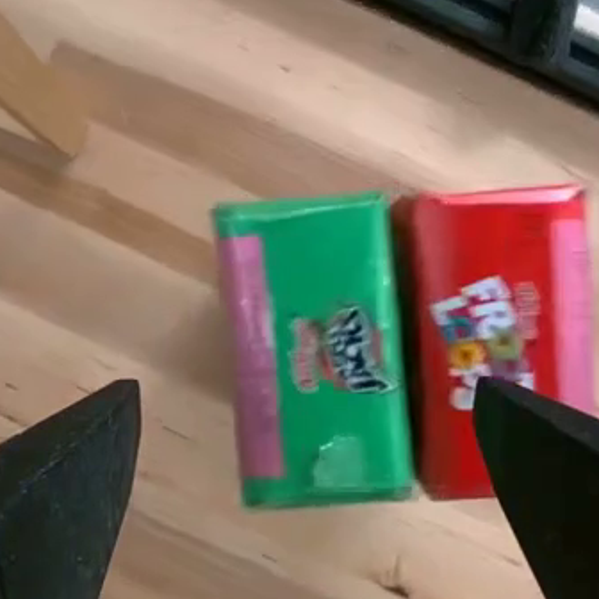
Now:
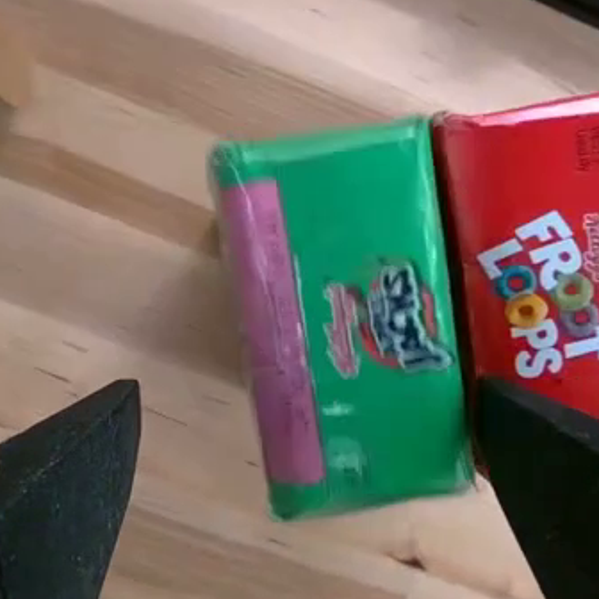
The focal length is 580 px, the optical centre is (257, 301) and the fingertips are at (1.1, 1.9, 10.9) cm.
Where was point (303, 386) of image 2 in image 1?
[270, 397]
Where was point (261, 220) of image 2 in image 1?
[246, 265]
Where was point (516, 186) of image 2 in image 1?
[464, 254]
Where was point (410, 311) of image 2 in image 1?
[360, 344]
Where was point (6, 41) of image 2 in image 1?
[66, 101]
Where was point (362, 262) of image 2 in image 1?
[325, 304]
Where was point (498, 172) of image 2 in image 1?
[451, 241]
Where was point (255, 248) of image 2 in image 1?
[240, 286]
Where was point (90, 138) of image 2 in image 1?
[131, 185]
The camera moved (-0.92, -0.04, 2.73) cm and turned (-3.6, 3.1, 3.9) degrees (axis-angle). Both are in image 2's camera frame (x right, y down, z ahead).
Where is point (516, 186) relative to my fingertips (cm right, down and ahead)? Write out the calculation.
Same point in image 1: (464, 254)
Lens distortion: small
With the camera's turn undone = (464, 254) rotated by (3.6, -3.1, -3.9) degrees = (426, 205)
Parallax in x = 426 - 516 = -90 px
Pixels from centre = 426 - 257 = 169 px
Depth = (focal length · move right - pixels from centre · move ahead) / parallax = (580 · (-0.92) - 169 · 2.73) / (-90) = (-533.6 - 461.37) / (-90) = -994.97 / (-90) = 11.1 cm
Right of the camera = (x - centre x) · depth / focal length = (516 - 257) · 11.1 / 580 = 5.0 cm
Down from the camera = (y - centre y) · depth / focal length = (186 - 301) · 11.1 / 580 = -2.2 cm
Offset = (right, down, depth) - fingertips = (5.0, -2.2, 11.1) - (1.1, 1.9, 10.9) = (3.9, -4.1, 0.2) cm
Between the fingers? no
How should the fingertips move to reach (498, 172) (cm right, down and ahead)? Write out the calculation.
Same point in image 1: (451, 241)
Lens distortion: small
With the camera's turn undone = (451, 241) rotated by (3.6, -3.1, -3.9) degrees = (413, 193)
Parallax in x = 413 - 498 = -85 px
Pixels from centre = 413 - 257 = 156 px
Depth = (focal length · move right - pixels from centre · move ahead) / parallax = (580 · (-0.92) - 156 · 2.73) / (-85) = (-533.6 - 425.88) / (-85) = -959.48 / (-85) = 11.3 cm
Right of the camera = (x - centre x) · depth / focal length = (498 - 257) · 11.3 / 580 = 4.7 cm
Down from the camera = (y - centre y) · depth / focal length = (172 - 301) · 11.3 / 580 = -2.5 cm
Offset = (right, down, depth) - fingertips = (4.7, -2.5, 11.3) - (1.1, 1.9, 10.9) = (3.6, -4.4, 0.4) cm
Between the fingers? no
